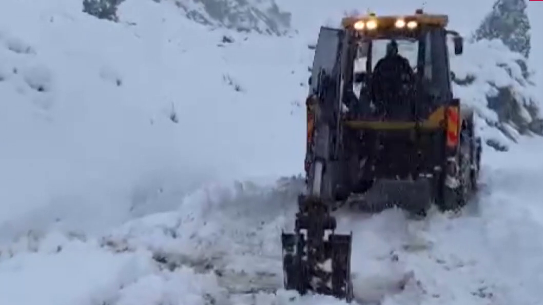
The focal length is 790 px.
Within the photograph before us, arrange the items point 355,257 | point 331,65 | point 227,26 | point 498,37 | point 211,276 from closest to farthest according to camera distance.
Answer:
point 211,276
point 355,257
point 331,65
point 498,37
point 227,26

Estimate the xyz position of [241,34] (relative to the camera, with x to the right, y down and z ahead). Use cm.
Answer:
(-113, -452, 3011)

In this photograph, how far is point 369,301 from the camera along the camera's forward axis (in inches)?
230

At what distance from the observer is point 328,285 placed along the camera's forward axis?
18.9 feet

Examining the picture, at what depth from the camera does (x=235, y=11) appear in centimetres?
4552

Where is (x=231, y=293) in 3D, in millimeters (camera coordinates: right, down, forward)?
(-301, 1058, 5881)

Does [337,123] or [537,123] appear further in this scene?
[537,123]

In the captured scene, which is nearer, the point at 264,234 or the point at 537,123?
the point at 264,234

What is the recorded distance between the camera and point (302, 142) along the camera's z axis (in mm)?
15827

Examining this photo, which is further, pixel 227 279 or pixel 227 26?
pixel 227 26

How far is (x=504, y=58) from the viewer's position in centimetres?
2411

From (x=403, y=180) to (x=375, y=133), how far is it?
0.72 metres

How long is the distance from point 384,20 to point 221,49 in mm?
14026

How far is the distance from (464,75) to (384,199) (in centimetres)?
1428

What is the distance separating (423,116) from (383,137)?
1.83ft

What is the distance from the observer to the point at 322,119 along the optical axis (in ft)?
25.4

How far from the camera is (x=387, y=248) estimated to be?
7.48 metres

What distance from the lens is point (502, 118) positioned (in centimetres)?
2239

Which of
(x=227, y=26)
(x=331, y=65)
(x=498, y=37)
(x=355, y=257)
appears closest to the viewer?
(x=355, y=257)

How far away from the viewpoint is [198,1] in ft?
143

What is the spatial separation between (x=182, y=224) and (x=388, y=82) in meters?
3.39

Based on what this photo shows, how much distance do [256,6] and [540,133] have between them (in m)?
28.9

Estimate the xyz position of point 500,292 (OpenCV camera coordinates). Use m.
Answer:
(1.72, 1.05, 5.97)
